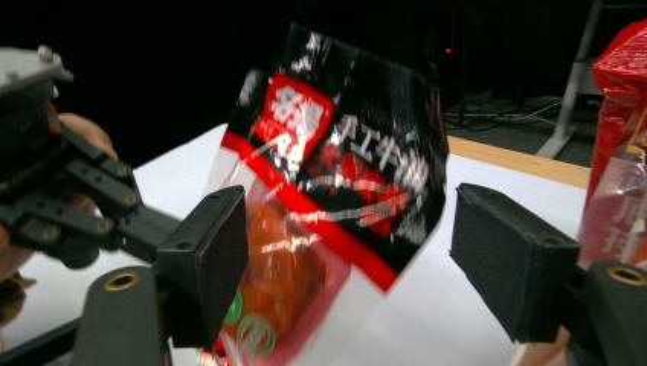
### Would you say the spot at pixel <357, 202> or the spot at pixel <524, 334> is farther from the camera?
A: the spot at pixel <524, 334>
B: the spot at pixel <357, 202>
B: the spot at pixel <357, 202>

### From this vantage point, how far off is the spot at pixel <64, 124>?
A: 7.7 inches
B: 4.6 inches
A: 7.7 inches

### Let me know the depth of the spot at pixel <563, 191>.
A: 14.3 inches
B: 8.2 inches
A: 14.3 inches

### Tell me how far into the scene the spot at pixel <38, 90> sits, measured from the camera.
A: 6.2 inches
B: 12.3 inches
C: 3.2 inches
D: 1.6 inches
A: 6.2 inches

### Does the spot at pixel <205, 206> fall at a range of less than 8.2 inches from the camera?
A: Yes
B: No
A: Yes

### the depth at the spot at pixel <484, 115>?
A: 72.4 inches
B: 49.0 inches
A: 72.4 inches

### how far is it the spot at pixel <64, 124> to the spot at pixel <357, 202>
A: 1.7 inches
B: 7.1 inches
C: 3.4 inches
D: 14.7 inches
B: 7.1 inches

